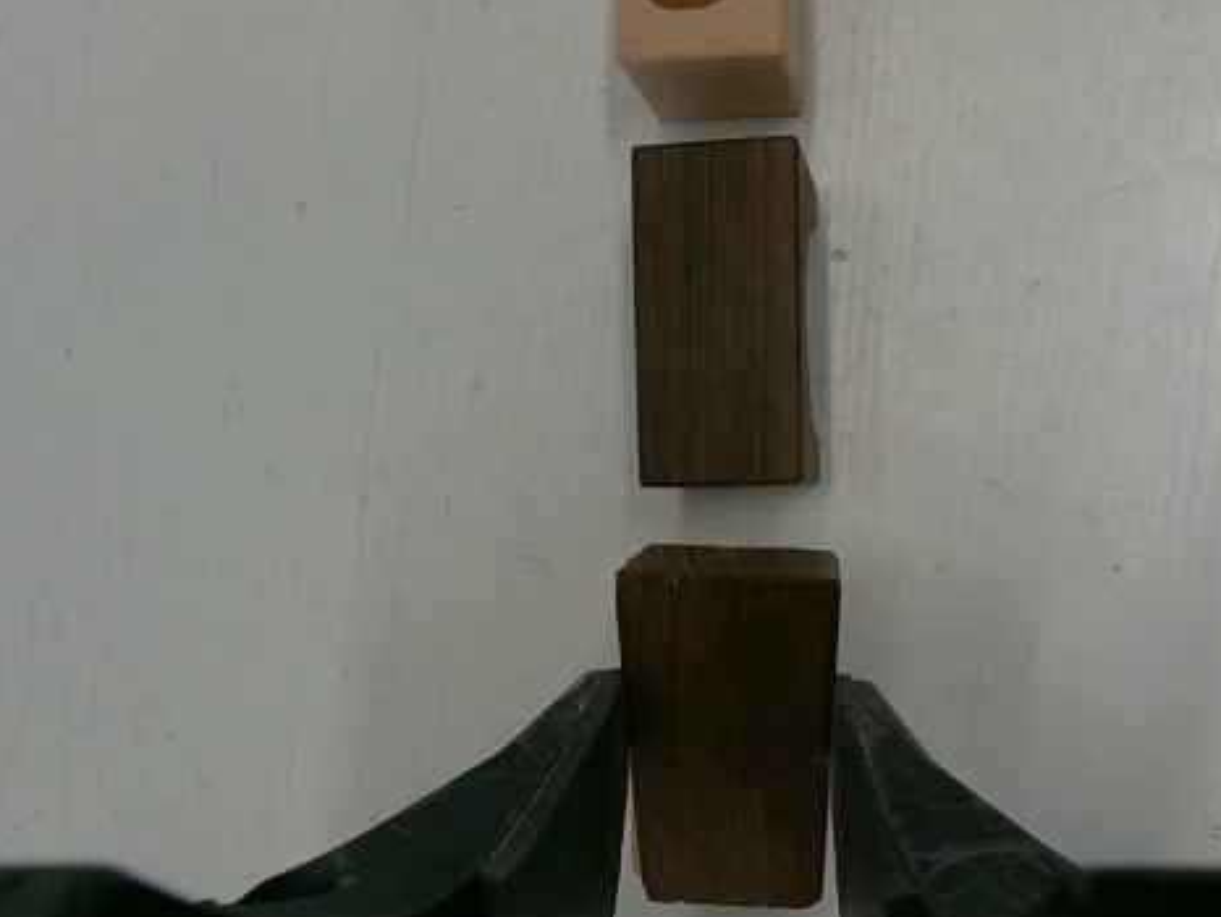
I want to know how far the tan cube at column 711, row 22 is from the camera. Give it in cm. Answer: approx. 17.4cm
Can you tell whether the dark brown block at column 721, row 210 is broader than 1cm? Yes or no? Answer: yes
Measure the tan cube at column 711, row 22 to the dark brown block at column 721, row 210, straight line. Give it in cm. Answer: approx. 3.2cm
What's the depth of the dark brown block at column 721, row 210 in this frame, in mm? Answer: approx. 177mm
